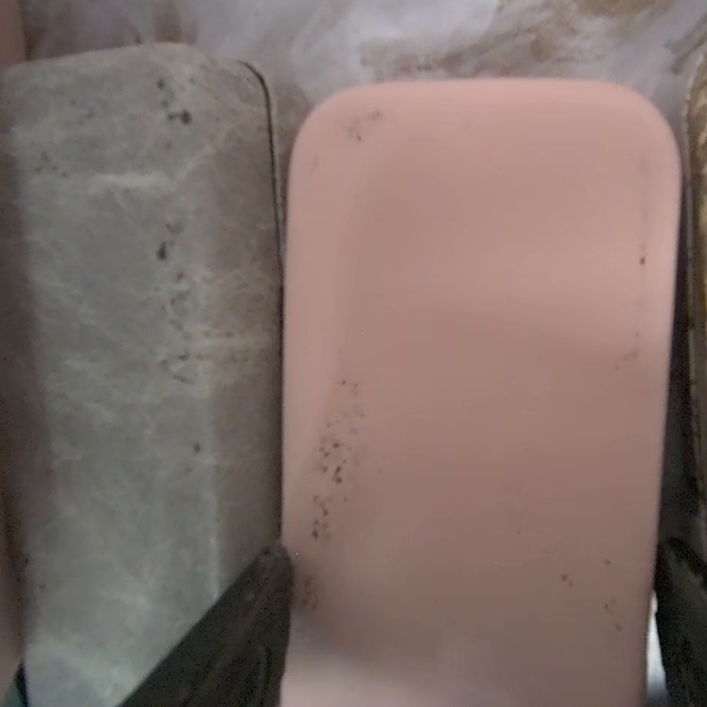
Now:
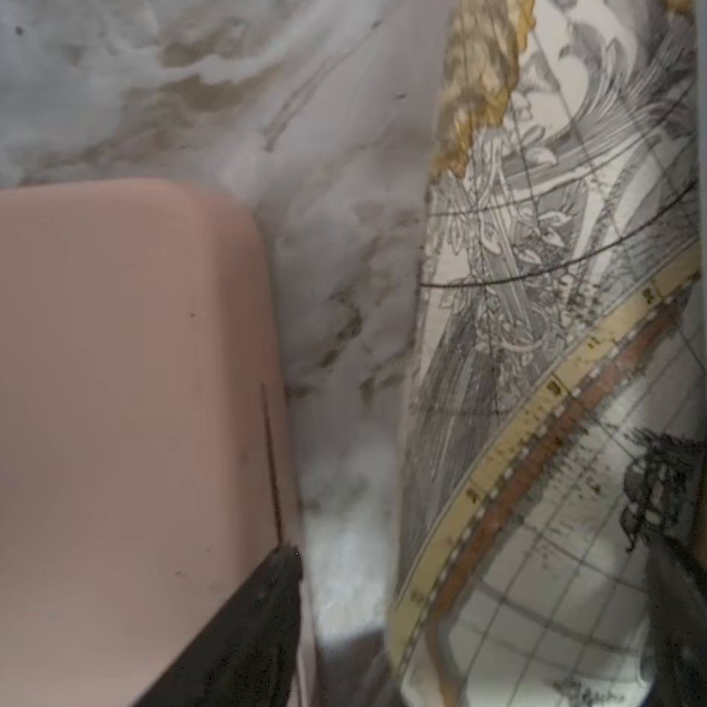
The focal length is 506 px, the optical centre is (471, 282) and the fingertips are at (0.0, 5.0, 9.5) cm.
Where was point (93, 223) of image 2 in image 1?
[530, 134]
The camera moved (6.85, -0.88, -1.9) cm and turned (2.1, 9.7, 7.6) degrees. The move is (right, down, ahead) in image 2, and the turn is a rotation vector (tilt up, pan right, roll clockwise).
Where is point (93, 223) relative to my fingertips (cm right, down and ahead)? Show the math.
Same point in image 1: (530, 134)
Lens distortion: small
Without the rotation = (530, 134) rotated by (-2.1, -9.7, -7.6) degrees = (426, 153)
Parallax in x = 426 − 93 = 333 px
Pixels from centre = 426 − 471 = -45 px
Depth = (focal length × move right − pixels from centre × move ahead) ÷ parallax = (506 × 6.85 − (-45) × (-1.9)) ÷ 333 = (3466.1 − 85.5) ÷ 333 = 3380.6 ÷ 333 = 10.2 cm
Right of the camera = (x − centre x) × depth ÷ focal length = (93 − 471) × 10.2 ÷ 506 = -7.6 cm
Down from the camera = (y − centre y) × depth ÷ focal length = (223 − 282) × 10.2 ÷ 506 = -1.2 cm
Offset = (right, down, depth) − fingertips = (-7.6, -1.2, 10.2) − (0.0, 5.0, 9.5) = (-7.6, -6.2, 0.7) cm
Between the fingers? no
